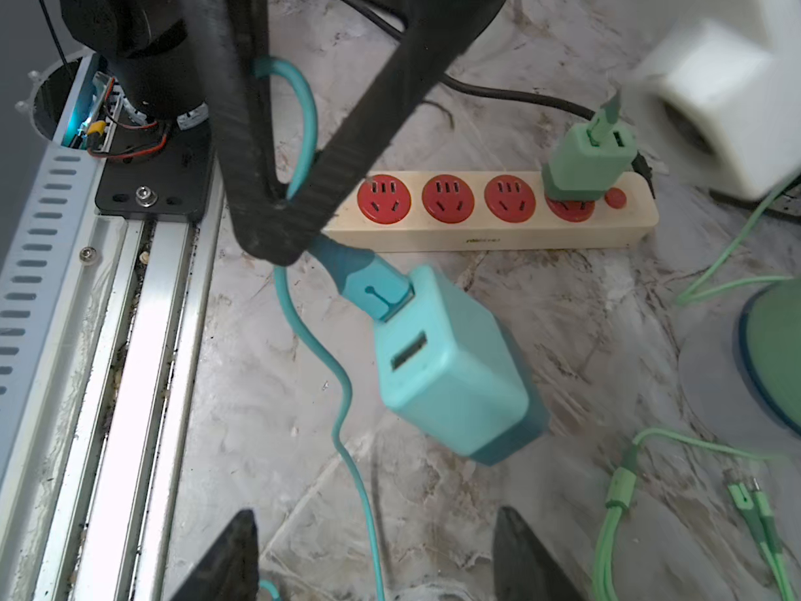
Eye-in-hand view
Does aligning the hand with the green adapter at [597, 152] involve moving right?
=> Yes.
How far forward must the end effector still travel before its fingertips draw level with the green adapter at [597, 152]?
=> About 21.3 cm.
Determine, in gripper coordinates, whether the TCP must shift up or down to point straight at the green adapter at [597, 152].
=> Up.
